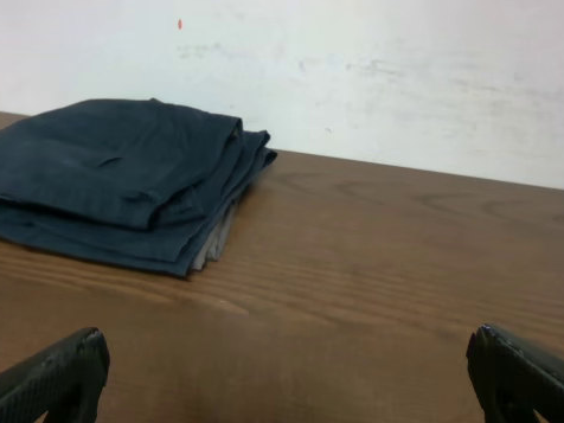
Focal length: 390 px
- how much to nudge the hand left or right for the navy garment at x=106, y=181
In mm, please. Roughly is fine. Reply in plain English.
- Roughly 171 millimetres to the left for the navy garment at x=106, y=181.
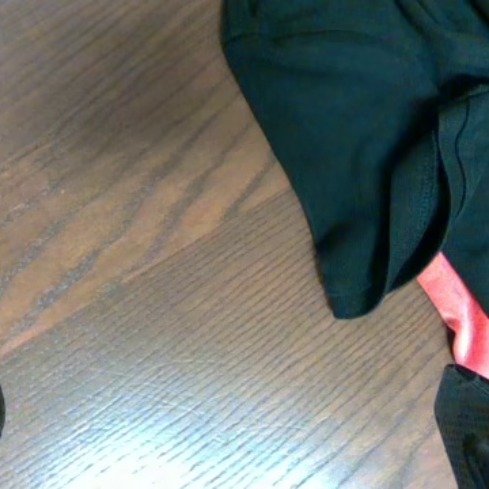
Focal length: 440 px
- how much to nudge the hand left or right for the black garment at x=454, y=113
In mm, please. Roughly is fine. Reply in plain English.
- Roughly 127 millimetres to the right for the black garment at x=454, y=113.
